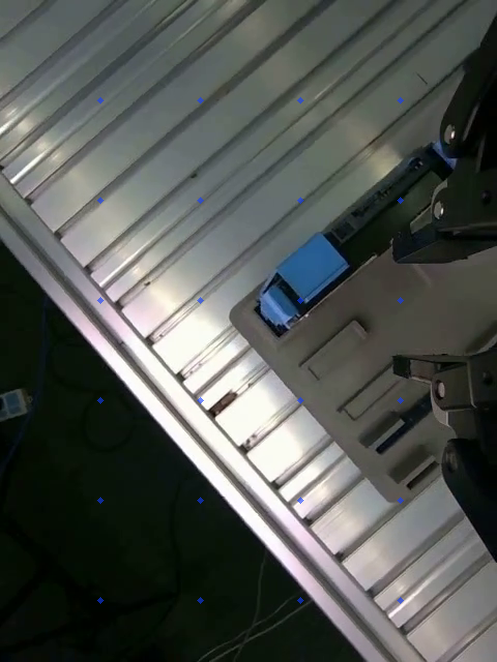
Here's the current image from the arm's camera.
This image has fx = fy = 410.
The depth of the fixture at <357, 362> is 0.330 metres.
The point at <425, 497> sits 0.337 metres from the camera.
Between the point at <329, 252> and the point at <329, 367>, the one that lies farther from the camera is the point at <329, 367>.
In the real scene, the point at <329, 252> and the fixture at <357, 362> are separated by 0.167 metres, point to point.
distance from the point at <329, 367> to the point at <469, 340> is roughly 0.117 metres
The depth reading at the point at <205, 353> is 0.345 metres.
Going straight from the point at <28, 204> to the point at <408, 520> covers 0.415 metres.
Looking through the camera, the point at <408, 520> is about 0.337 metres away.
